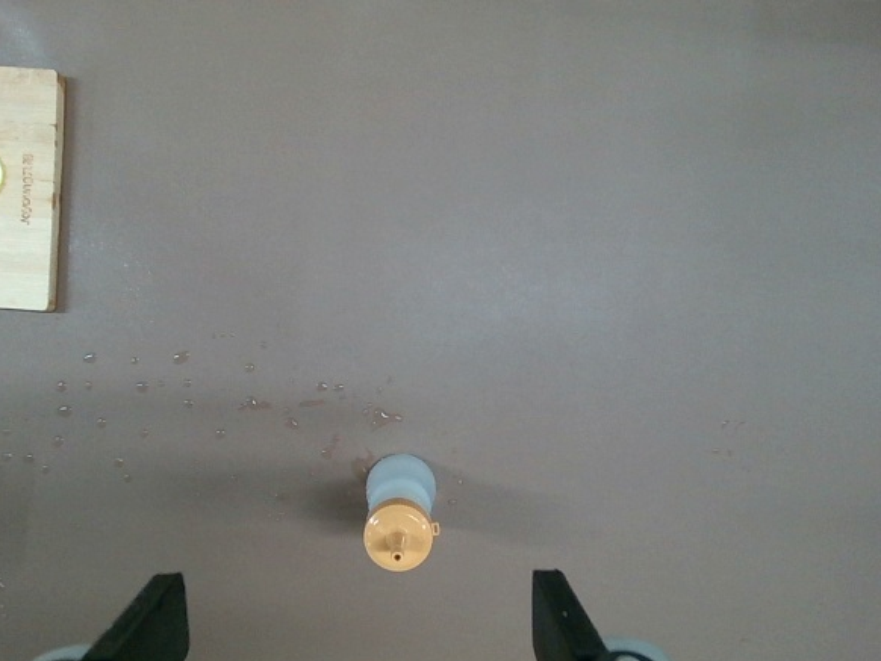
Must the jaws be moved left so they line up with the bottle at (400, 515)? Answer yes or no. No
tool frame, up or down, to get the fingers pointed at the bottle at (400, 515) Down
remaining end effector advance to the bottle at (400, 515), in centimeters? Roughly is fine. 28 cm
